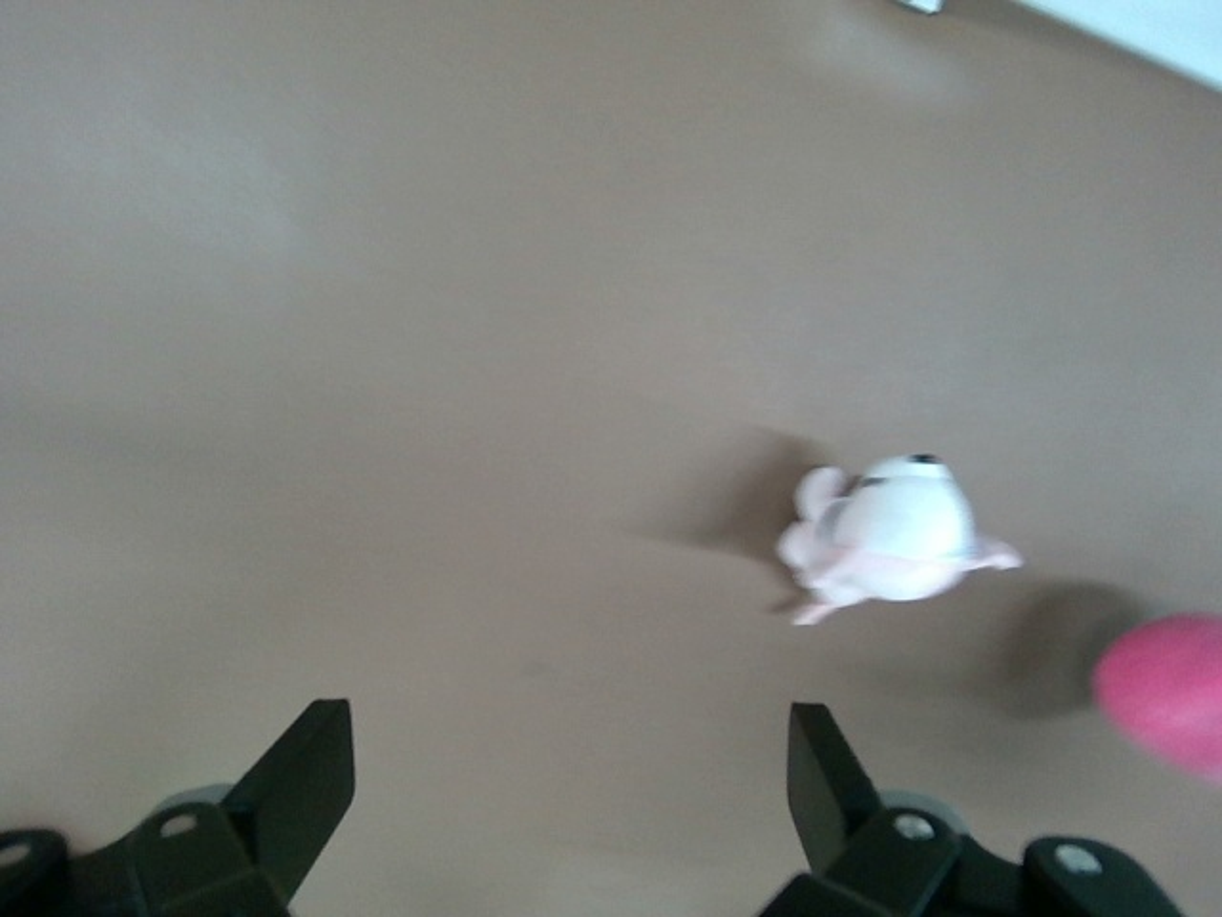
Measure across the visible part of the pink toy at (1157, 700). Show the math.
True size ≈ 12.7 cm
Endpoints: (1157, 619), (1157, 755)
Size in the image = 755 - 619 = 136 px
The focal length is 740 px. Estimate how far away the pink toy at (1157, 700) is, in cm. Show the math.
Depth = focal length × true size / size in the image = 740 × 12.7 / 136 = 69.1 cm
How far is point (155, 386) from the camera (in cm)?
58.1
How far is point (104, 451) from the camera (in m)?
0.585
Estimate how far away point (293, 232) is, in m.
0.575
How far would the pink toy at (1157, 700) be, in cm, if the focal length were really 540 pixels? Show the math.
Depth = focal length × true size / size in the image = 540 × 12.7 / 136 = 50.4 cm
